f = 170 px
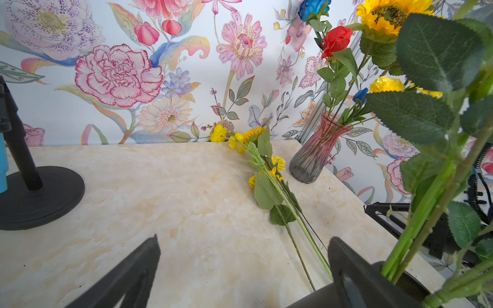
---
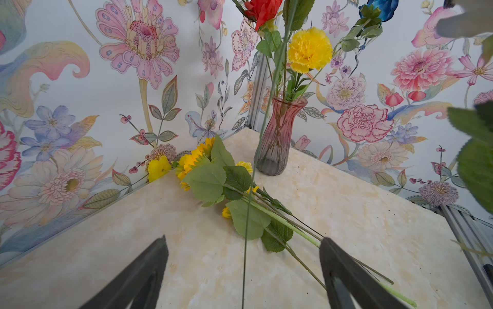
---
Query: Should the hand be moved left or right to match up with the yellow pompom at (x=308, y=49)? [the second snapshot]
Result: right
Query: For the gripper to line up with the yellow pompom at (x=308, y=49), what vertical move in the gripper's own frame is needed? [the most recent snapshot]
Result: up 98 mm
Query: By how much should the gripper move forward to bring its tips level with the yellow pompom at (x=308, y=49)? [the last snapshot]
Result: 245 mm
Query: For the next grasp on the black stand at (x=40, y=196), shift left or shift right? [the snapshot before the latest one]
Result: left
